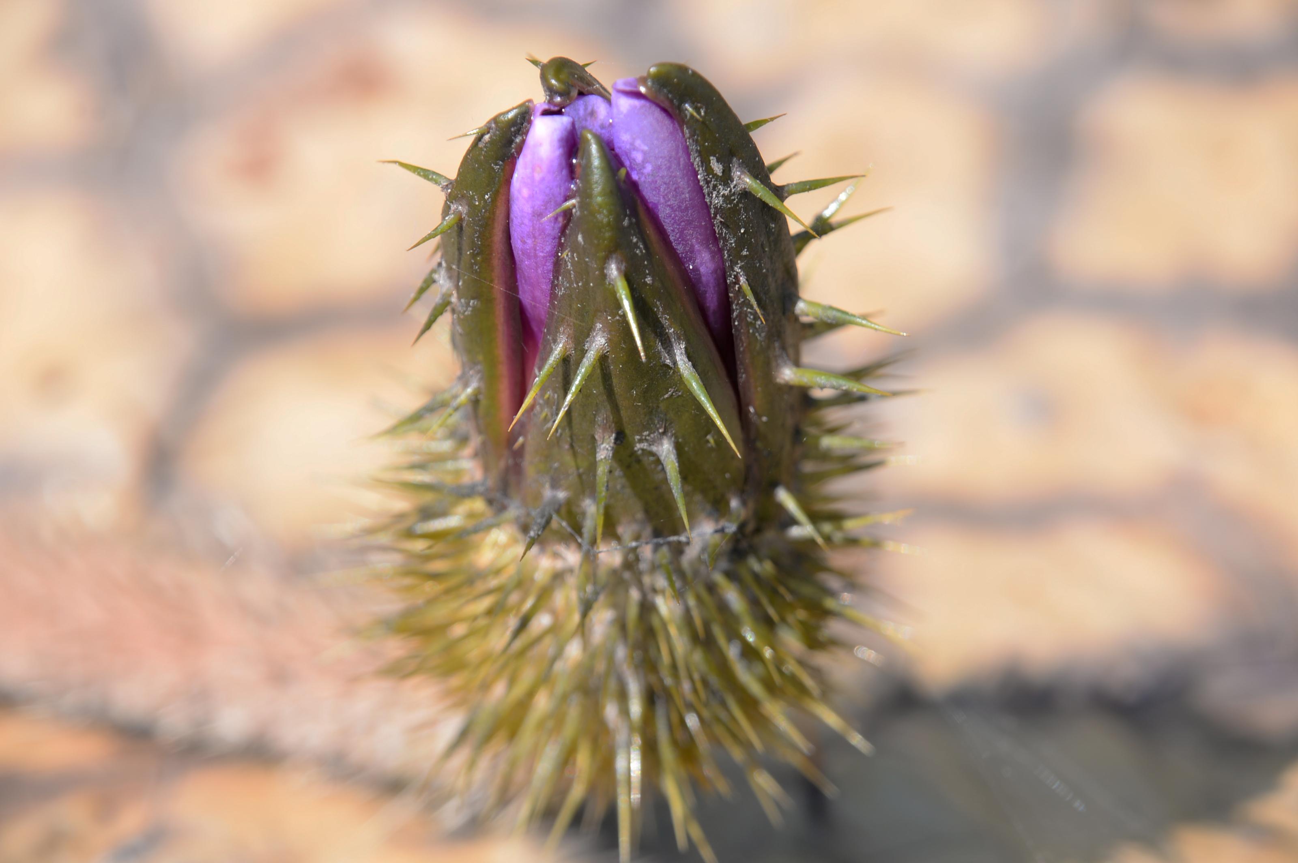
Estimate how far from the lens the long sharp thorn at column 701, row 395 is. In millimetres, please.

The depth is 109 mm.

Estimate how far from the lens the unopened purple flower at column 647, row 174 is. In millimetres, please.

The depth is 107 mm.

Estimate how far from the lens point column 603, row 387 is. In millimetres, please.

The depth is 112 mm.

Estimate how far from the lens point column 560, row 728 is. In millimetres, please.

The depth is 134 mm.

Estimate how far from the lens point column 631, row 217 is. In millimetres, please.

The depth is 105 mm.

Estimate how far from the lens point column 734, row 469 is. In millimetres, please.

The depth is 121 mm.

